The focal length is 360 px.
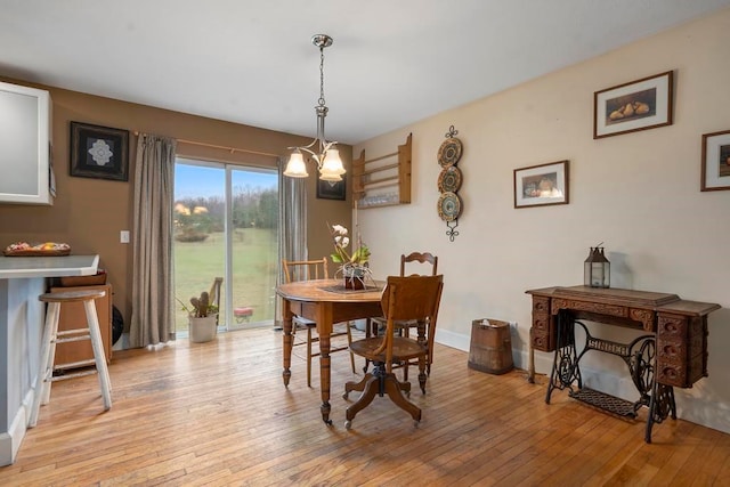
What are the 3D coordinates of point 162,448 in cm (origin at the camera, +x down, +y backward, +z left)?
(108, -188, 106)

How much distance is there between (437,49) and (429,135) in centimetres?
141

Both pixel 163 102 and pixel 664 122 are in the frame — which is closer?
pixel 664 122

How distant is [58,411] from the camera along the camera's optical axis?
227cm

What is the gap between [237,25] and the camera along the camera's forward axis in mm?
2246

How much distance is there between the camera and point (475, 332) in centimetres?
309

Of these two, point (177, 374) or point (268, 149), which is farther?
point (268, 149)

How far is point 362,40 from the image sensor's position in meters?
2.42

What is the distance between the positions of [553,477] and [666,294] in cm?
134

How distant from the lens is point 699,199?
7.06ft

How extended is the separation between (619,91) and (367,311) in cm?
229

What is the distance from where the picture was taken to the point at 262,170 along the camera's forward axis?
443cm

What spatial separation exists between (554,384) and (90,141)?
4.47 m

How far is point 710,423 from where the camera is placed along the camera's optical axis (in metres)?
2.11

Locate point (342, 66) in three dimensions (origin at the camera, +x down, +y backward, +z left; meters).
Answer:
(-1.37, -2.78, 0.17)

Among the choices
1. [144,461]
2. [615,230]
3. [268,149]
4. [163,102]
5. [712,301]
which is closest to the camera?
[144,461]

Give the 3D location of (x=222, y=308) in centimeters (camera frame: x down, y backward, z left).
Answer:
(76, -421, 166)

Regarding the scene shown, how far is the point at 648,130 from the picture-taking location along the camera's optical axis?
93.0 inches

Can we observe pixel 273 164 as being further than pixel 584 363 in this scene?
Yes

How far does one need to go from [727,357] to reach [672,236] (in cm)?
74

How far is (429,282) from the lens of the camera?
202 centimetres

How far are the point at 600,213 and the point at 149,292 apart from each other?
4021 mm

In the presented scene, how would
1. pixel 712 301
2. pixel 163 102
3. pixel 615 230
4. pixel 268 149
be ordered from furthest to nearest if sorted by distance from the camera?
pixel 268 149, pixel 163 102, pixel 615 230, pixel 712 301
